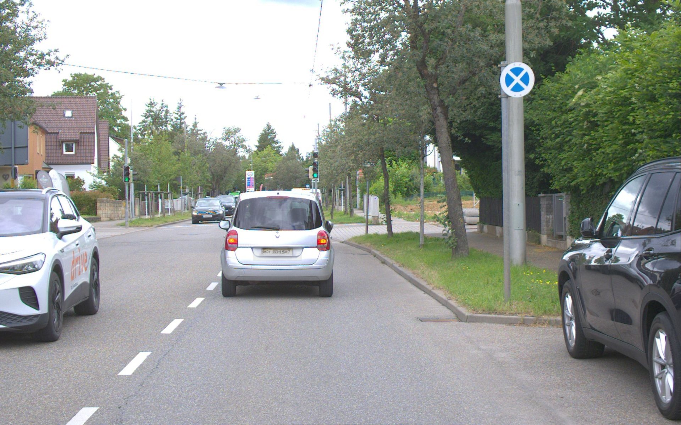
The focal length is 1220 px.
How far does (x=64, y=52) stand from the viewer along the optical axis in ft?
112

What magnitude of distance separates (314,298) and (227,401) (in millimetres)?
9050

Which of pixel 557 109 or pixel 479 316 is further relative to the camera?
pixel 557 109

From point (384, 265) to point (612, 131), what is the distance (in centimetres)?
685

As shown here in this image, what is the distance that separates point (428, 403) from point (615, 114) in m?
13.3

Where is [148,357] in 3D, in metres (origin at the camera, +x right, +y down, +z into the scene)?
(-1.81, 1.42, 11.56)

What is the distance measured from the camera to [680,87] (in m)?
18.6

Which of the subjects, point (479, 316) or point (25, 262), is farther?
point (479, 316)

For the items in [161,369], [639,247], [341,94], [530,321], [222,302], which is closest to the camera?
[639,247]

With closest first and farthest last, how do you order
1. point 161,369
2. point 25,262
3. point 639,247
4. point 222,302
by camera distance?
point 639,247 < point 161,369 < point 25,262 < point 222,302

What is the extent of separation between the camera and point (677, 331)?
8168 millimetres

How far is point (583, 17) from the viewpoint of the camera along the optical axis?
27078 millimetres

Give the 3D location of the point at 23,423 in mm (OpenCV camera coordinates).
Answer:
(-2172, 1475, 8388)

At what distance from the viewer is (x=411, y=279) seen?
22120 mm

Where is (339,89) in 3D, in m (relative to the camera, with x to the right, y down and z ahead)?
(0.04, -3.50, 35.93)

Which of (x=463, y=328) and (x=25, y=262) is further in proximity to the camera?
(x=463, y=328)

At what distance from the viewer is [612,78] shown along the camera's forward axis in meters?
22.0

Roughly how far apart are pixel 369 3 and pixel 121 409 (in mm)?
16524

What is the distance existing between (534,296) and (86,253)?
559cm

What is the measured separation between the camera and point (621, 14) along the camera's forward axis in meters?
30.3

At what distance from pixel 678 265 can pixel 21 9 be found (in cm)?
2483

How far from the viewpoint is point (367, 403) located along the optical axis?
9.17 m

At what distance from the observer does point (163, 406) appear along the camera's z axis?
9137mm
